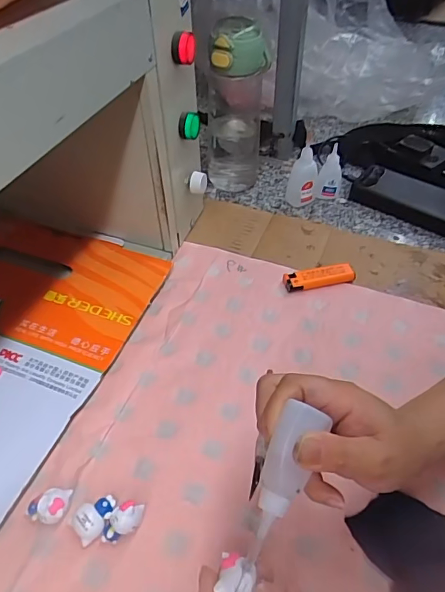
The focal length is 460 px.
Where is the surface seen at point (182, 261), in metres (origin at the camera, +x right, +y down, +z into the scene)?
(-0.048, -0.043, 0.558)

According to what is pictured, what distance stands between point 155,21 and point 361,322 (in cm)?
34.8

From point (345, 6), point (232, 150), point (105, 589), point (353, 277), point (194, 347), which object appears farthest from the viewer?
point (345, 6)

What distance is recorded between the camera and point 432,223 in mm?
585

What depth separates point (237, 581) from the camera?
25.2 cm

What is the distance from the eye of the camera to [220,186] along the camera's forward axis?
2.200 feet

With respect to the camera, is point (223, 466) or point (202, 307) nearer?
point (223, 466)

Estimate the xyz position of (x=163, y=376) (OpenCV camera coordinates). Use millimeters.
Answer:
(-57, 78, 445)

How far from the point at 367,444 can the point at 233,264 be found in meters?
0.32

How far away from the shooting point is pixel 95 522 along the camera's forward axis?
34.4cm

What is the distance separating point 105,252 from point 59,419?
218mm

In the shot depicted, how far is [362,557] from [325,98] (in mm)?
683

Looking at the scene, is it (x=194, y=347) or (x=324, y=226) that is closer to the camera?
(x=194, y=347)

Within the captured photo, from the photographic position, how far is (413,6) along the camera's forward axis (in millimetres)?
1024

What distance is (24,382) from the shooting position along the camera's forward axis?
1.398ft

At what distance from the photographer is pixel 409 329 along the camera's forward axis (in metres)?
0.48

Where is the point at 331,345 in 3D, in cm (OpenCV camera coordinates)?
(11.2, 5.1, 46.8)

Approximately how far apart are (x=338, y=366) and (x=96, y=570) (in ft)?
0.89

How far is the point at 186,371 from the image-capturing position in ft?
1.47

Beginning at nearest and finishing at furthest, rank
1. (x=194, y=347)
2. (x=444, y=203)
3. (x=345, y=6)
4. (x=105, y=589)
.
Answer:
(x=105, y=589)
(x=194, y=347)
(x=444, y=203)
(x=345, y=6)

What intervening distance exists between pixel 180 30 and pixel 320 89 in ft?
1.28

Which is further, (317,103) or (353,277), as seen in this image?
(317,103)

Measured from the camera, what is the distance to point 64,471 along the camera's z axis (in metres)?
0.38
